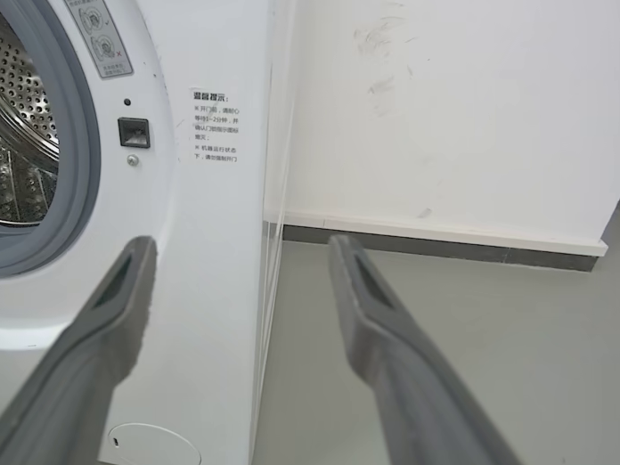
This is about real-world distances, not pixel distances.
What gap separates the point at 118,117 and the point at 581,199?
0.939 metres

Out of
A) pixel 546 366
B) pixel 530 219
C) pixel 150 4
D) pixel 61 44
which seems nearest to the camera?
pixel 150 4

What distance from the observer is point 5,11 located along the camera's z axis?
252mm

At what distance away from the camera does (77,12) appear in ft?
0.841

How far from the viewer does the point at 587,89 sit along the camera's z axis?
83.6cm

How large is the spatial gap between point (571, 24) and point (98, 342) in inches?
36.16

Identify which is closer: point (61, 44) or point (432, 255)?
point (61, 44)

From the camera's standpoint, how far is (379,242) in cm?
103.0

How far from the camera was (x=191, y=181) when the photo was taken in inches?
11.76

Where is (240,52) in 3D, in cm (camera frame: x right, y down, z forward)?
(-4.1, -10.7, 25.3)

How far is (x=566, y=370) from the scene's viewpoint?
808mm

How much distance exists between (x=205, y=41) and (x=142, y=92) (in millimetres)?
66

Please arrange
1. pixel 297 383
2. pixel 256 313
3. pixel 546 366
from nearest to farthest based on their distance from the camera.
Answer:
pixel 256 313, pixel 297 383, pixel 546 366

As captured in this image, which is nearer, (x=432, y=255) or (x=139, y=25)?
(x=139, y=25)

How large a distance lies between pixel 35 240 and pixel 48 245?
0.012 metres

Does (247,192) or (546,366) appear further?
(546,366)

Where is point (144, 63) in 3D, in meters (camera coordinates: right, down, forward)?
(-0.109, -0.112, 0.274)

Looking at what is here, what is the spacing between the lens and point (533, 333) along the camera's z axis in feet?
2.867

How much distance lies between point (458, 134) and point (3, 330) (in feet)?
2.697

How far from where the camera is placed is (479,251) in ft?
3.376

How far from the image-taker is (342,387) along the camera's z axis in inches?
28.38

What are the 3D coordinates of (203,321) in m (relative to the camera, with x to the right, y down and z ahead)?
(-0.093, 0.077, 0.375)

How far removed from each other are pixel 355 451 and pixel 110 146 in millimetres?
535
